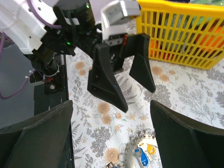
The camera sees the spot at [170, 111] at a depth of 4 in.
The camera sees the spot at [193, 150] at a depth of 3 in.
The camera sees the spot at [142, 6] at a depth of 13 in.
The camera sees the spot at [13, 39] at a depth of 15 in.
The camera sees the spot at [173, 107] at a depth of 17 in.
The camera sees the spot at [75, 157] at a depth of 15 in.
